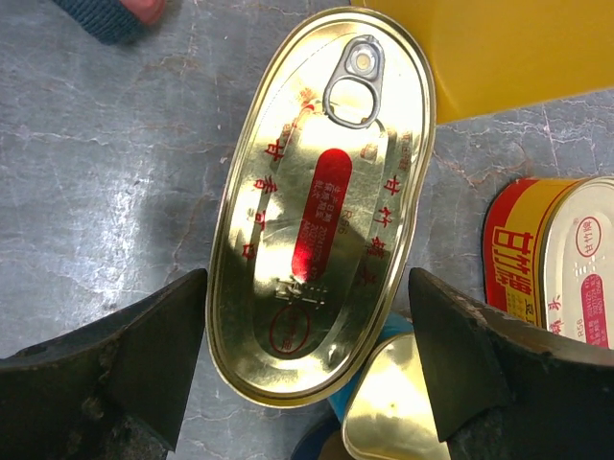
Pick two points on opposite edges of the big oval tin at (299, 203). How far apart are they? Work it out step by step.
Actual span ≈ 7.2 cm
Endpoints: (226, 185), (412, 231)
Span in pixels = √((412 - 226)² + (231 - 185)²) = 192 px
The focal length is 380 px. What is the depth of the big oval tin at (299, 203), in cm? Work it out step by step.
Distance from the camera = focal length · actual span / span in pixels = 380 · 7.2 / 192 = 14.2 cm
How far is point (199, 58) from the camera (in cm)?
15.7
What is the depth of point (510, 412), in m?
0.073
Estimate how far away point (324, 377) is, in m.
0.144
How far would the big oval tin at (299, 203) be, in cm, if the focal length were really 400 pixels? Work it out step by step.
Distance from the camera = focal length · actual span / span in pixels = 400 · 7.2 / 192 = 15.0 cm
